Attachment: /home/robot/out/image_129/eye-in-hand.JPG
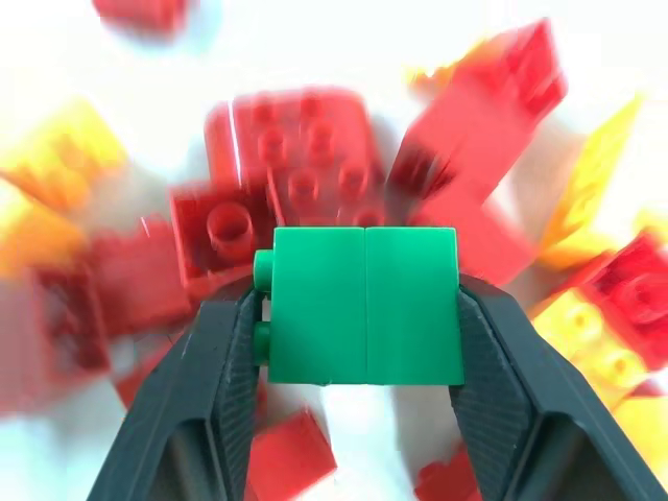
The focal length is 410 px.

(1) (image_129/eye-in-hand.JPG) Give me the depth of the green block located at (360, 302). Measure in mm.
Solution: 87 mm.
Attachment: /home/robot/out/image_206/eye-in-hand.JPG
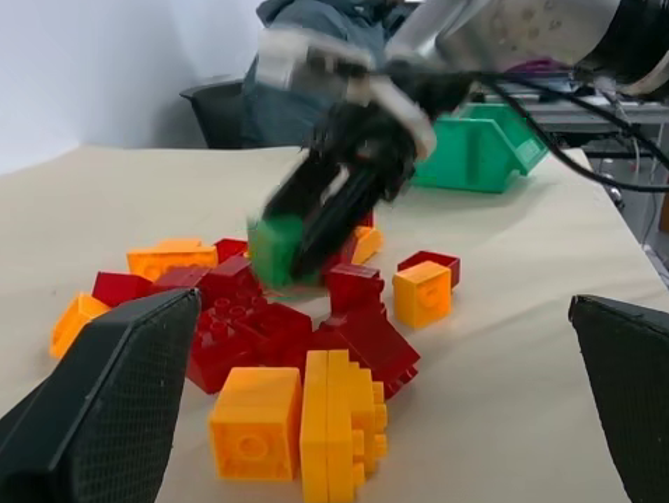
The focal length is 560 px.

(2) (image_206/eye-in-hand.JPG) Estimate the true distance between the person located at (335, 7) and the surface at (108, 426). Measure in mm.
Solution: 1006 mm.
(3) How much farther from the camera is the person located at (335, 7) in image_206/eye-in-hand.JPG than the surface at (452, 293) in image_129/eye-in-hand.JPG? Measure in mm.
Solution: 881 mm.
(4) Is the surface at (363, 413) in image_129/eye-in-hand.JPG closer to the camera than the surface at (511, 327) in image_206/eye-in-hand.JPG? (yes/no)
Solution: Yes.
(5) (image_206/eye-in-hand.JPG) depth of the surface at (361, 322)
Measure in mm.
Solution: 292 mm.
